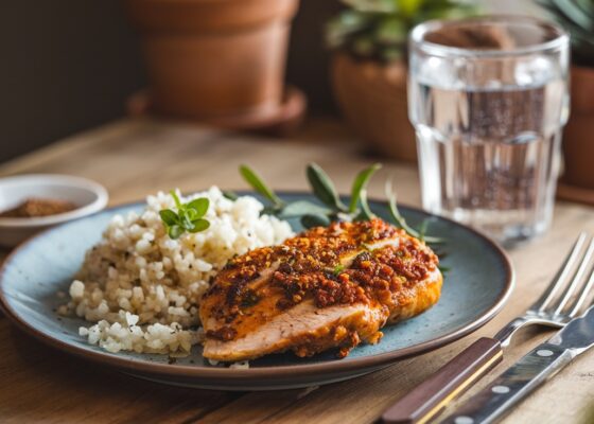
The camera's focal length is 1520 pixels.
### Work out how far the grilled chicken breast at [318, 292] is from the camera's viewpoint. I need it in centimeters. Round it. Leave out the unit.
74

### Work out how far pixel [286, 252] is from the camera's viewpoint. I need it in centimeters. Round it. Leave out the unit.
77

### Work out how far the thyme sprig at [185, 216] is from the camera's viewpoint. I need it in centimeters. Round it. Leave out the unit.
80

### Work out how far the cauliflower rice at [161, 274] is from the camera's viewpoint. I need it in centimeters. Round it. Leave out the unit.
80

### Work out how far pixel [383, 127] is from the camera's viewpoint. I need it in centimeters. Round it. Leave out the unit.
115

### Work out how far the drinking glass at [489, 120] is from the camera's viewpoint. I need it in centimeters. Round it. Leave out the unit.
94

